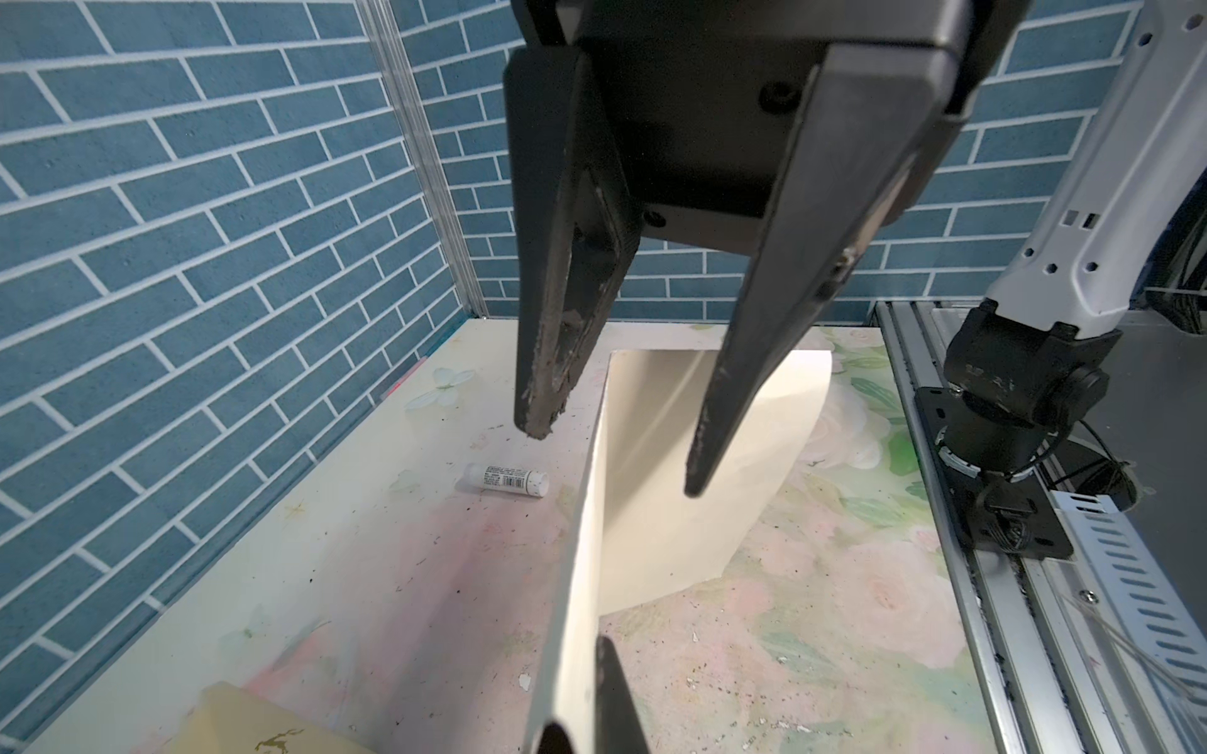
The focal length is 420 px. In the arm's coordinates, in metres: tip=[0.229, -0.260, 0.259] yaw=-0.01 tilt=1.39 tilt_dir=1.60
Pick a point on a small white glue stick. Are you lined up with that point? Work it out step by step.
Small white glue stick: at (507, 479)
Spot straight below the gripper: (583, 657)
Error right in the picture ≈ -0.126 m
Error up in the picture ≈ 0.290 m
Picture right, in the arm's axes = (cos(yaw), sin(yaw)) = (cos(-0.01), sin(-0.01)) = (1.000, -0.010)
Picture up, in the arm's axes = (-sin(yaw), cos(yaw)) = (0.010, 1.000)
Move = error right × picture right + error up × picture up = -0.126 × (1.000, -0.010) + 0.290 × (0.010, 1.000) = (-0.123, 0.291) m
Target = tip + move = (0.229, -0.260) + (-0.123, 0.291) = (0.106, 0.031) m
Distance to move = √((-0.123)² + 0.291²) = 0.316 m
Lined up (within 0.02 m)? 0.316 ≥ 0.02, so no
